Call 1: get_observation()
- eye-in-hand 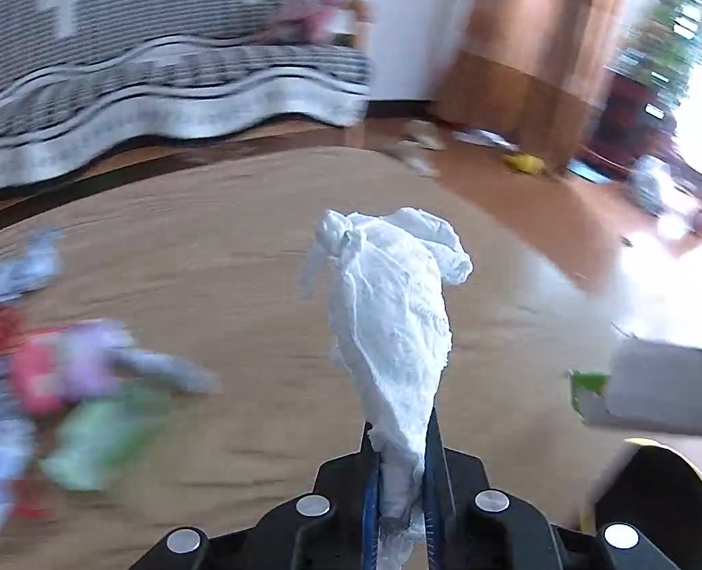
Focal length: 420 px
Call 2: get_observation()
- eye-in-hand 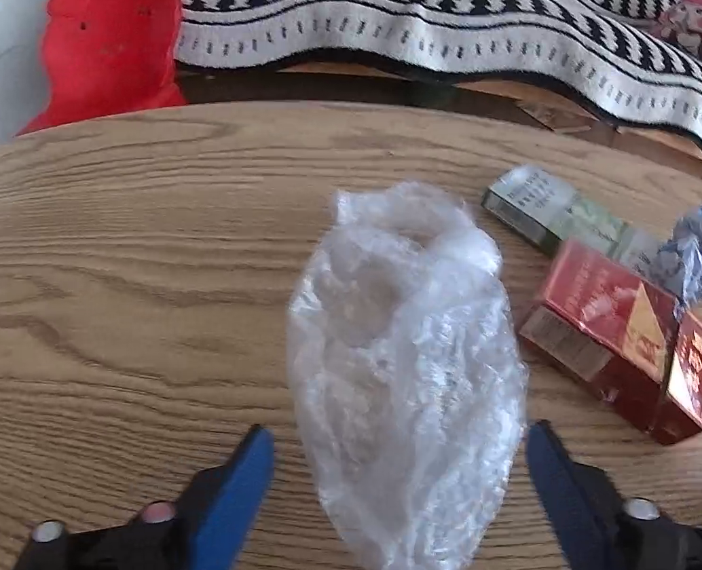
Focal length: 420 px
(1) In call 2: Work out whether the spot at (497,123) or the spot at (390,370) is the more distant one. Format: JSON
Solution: {"result": "spot at (497,123)"}
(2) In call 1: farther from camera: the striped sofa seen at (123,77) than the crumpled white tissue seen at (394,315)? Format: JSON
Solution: {"result": true}
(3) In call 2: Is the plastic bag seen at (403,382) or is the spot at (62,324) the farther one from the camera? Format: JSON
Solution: {"result": "spot at (62,324)"}
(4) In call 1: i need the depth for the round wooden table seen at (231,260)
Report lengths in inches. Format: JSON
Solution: {"result_in": 14.5}
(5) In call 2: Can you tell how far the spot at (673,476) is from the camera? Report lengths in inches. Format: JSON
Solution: {"result_in": 4.8}
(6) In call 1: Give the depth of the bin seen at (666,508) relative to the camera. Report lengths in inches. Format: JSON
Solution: {"result_in": 17.1}
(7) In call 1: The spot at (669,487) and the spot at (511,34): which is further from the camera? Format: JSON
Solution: {"result": "spot at (511,34)"}
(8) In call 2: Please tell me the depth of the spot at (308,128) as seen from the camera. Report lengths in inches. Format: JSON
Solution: {"result_in": 10.6}
